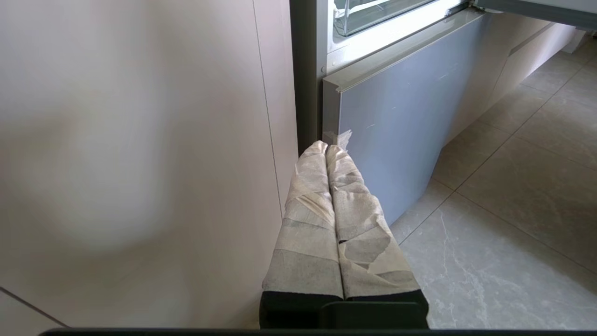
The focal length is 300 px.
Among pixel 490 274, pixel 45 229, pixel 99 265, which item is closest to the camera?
pixel 45 229

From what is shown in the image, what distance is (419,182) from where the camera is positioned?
1.17 m

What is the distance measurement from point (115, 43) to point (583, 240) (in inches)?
63.89

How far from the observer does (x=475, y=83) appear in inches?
50.13

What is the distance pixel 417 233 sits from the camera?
122.0 cm

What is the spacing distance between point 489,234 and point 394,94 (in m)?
0.88

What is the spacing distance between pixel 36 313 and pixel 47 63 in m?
0.38

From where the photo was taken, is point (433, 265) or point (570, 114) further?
point (570, 114)

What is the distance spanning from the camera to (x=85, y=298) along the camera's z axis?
1.676ft

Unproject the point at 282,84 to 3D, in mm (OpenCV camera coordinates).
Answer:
(-23, -151, 551)

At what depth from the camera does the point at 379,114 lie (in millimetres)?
671

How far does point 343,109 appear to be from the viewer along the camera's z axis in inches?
22.47

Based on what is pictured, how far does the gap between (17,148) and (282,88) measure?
375mm

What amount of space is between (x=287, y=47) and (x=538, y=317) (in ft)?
3.84

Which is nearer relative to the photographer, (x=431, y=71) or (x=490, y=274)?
(x=431, y=71)

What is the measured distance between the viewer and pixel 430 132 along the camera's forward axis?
0.96 m

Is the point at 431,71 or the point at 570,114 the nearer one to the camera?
the point at 431,71

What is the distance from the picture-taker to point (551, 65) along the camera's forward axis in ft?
6.82

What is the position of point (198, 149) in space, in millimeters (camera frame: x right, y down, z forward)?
(-158, -32, 502)

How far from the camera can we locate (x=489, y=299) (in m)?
1.04

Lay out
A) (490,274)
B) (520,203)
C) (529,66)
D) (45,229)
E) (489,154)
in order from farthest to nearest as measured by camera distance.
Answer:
(529,66) → (489,154) → (520,203) → (490,274) → (45,229)

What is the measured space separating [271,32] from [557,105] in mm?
2042

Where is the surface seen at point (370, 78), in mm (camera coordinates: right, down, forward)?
(139, -170, 576)
